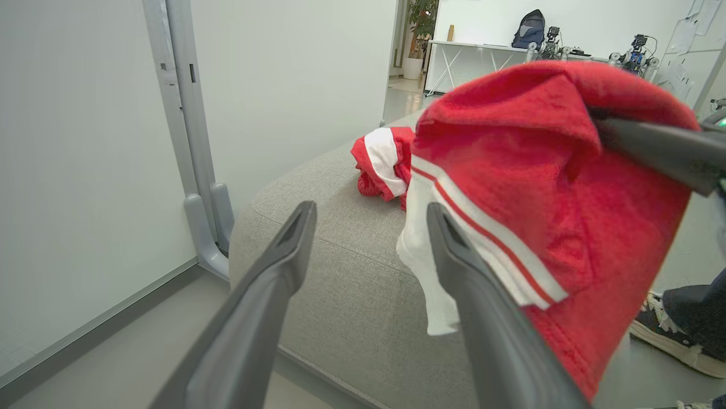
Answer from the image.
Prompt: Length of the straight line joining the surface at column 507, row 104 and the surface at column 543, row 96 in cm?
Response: 1.4 centimetres.

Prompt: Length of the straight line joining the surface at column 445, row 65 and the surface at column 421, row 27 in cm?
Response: 80.5 centimetres.

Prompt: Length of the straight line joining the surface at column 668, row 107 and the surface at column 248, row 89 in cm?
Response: 71.3 centimetres.

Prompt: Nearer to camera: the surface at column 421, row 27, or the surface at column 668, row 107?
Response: The surface at column 668, row 107.

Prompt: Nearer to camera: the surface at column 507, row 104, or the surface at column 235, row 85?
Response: The surface at column 507, row 104.

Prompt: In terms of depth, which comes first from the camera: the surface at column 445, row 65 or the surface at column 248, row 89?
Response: The surface at column 248, row 89.

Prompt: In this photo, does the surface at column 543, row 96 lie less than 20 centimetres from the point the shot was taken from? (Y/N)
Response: Y.

